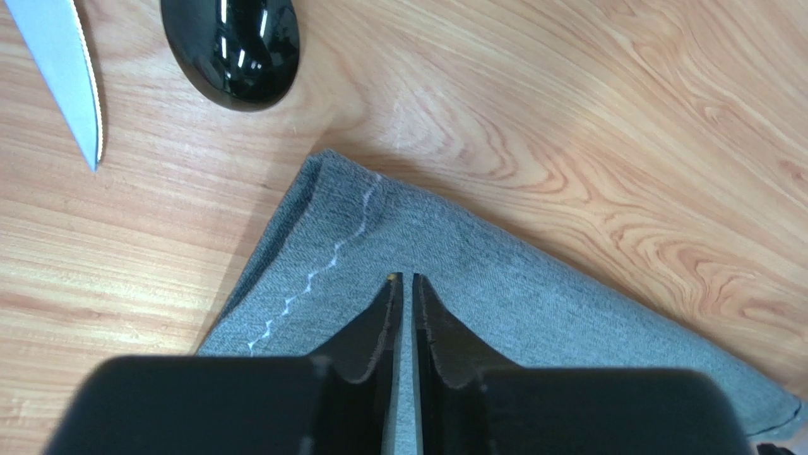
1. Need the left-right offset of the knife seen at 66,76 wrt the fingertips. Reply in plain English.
The lateral shift required before the jaws line up with the knife seen at 66,76 is 0.107 m left.
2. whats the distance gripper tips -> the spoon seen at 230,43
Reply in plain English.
Measured at the fingertips, my distance to the spoon seen at 230,43 is 0.097 m.
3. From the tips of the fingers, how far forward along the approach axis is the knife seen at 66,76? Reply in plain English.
The fingertips would draw even with the knife seen at 66,76 after a forward move of 0.036 m.
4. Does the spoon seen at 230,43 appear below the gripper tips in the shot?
No.
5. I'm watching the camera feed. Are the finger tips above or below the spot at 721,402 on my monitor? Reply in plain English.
The finger tips appear above the spot at 721,402 in the shot.
